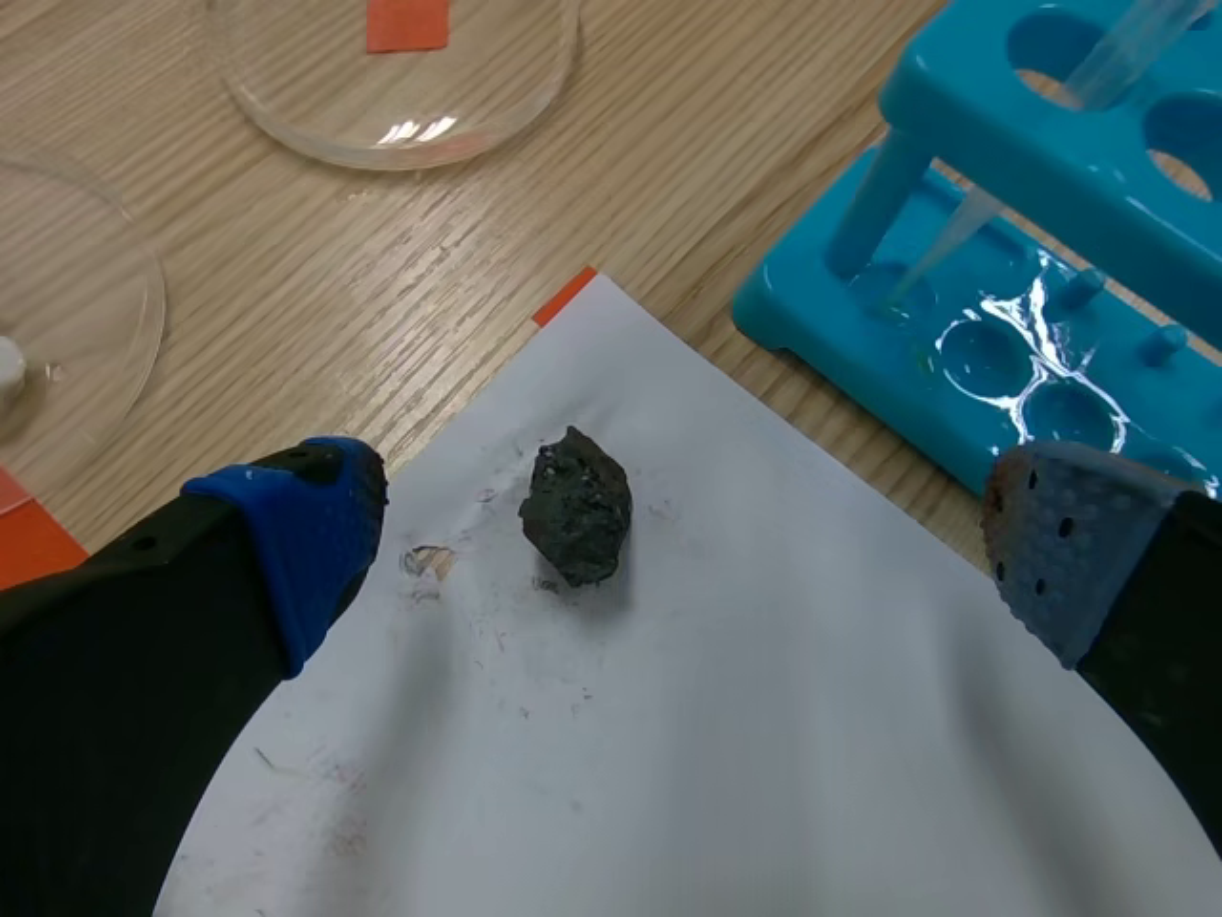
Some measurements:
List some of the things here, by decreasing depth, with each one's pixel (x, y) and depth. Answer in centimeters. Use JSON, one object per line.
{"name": "clear petri dish", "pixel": [304, 71], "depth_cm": 18.5}
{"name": "clear petri dish", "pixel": [83, 291], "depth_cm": 16.2}
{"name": "blue test tube rack", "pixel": [1005, 344], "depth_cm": 15.4}
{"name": "white round object", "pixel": [12, 360], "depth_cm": 14.7}
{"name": "orange paper piece", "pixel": [33, 545], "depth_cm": 14.3}
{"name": "white paper sheet", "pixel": [789, 696], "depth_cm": 14.1}
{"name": "black rock", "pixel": [575, 512], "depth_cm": 13.4}

